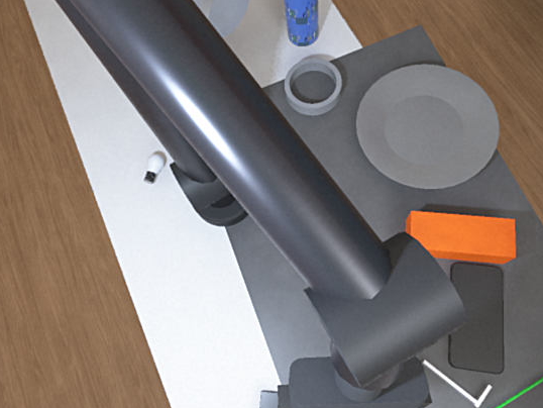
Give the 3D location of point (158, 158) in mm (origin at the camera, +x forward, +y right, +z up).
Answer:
(757, -179, 73)

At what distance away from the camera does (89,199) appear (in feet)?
4.883

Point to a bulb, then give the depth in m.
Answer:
(153, 168), 0.754 m

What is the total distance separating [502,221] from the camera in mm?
645

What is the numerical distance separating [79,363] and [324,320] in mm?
1245

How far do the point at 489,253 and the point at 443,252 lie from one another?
0.056 m

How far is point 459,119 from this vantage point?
74.2cm

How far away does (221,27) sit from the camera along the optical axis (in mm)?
714

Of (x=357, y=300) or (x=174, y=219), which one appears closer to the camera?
(x=357, y=300)

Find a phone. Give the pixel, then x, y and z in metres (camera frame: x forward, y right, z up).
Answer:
(482, 321), at (0.650, 0.283, -0.157)

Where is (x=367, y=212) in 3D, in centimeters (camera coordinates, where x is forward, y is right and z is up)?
(71.9, 14.4, -1.3)

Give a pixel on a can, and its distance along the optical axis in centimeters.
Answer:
[301, 5], 71.4 centimeters

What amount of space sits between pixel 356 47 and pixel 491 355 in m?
0.512

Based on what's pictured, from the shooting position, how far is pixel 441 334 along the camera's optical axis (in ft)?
1.028

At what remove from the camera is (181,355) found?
0.688 m

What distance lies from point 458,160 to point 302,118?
248 mm

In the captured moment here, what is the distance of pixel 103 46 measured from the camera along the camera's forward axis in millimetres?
384

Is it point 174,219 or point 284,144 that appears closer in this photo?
point 284,144

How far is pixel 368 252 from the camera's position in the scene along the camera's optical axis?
304 millimetres
